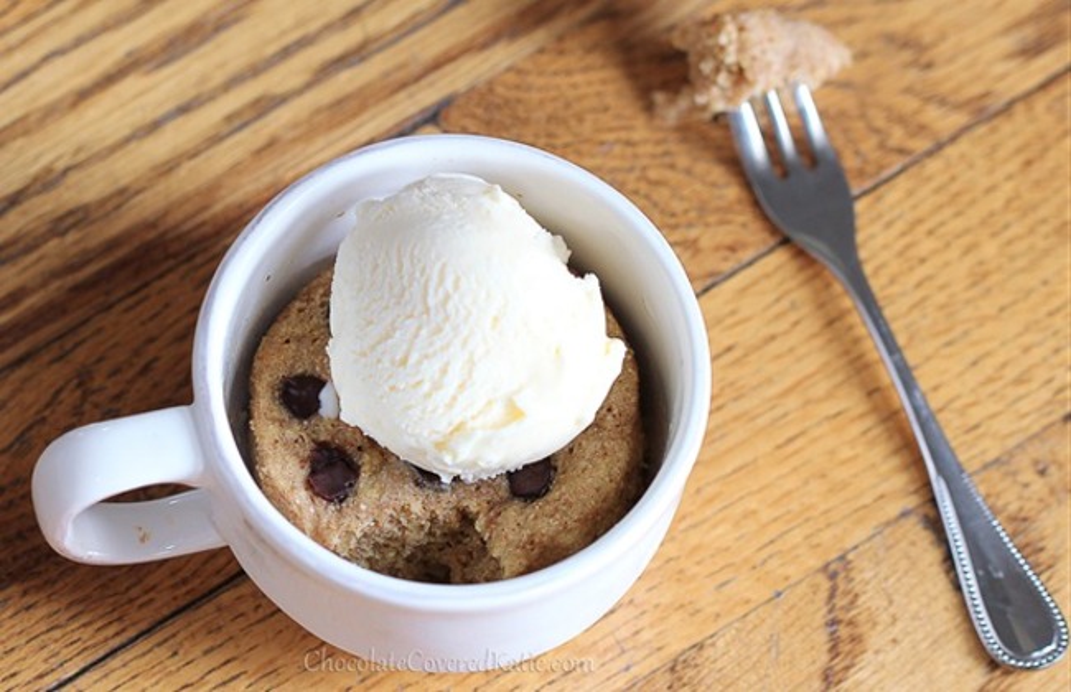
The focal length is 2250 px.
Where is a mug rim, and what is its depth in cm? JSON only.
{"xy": [386, 584], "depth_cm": 37.6}
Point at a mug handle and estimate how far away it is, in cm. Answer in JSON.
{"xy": [117, 473], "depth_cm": 37.6}
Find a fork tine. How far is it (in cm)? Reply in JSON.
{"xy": [781, 130], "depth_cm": 47.6}
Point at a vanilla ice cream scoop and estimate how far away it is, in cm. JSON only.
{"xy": [463, 330], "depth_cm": 38.4}
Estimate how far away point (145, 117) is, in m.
0.46
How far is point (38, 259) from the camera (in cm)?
45.1
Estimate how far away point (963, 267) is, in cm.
47.2
